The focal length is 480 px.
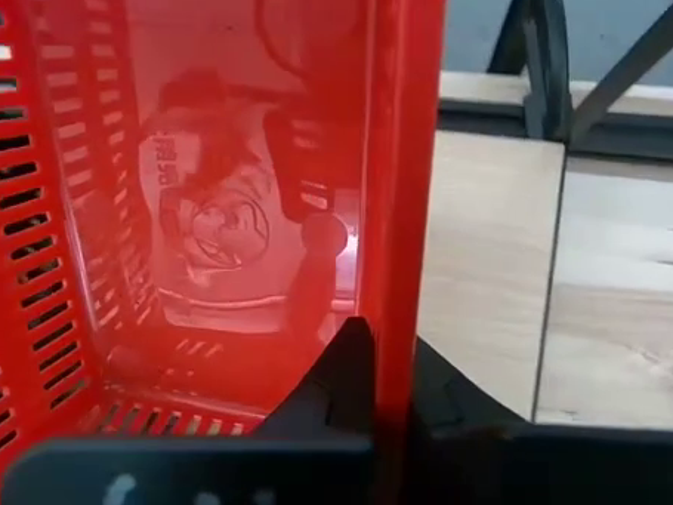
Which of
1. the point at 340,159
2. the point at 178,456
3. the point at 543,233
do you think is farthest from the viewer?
the point at 543,233

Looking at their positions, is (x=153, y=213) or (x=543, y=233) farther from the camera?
(x=543, y=233)

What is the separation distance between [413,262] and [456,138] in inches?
7.40

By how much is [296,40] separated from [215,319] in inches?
4.11

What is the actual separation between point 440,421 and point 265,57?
128 millimetres

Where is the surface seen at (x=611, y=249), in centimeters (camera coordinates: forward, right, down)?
(26.3, 14.7, -0.2)

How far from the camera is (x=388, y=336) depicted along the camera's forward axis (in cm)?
6.6

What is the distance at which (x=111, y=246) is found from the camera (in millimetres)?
180

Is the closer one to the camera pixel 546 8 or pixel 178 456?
pixel 178 456

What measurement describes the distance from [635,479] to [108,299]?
0.19 meters

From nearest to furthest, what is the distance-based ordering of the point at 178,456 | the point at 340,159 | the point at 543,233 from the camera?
the point at 178,456
the point at 340,159
the point at 543,233

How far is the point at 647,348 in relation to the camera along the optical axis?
0.25 meters

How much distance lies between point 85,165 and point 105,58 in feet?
0.13

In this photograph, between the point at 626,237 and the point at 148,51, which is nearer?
the point at 148,51

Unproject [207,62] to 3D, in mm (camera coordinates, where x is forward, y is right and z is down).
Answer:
(155, -42, -62)

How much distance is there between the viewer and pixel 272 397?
7.25 inches

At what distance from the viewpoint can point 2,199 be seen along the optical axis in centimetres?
14.8

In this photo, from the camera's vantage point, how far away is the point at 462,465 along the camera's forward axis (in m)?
0.05

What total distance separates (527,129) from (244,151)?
0.16m

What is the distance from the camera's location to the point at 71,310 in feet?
0.57

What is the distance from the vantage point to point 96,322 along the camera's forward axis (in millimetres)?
185

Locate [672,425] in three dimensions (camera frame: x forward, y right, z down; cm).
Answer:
(24.8, 16.9, 8.8)

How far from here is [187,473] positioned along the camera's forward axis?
0.03 metres
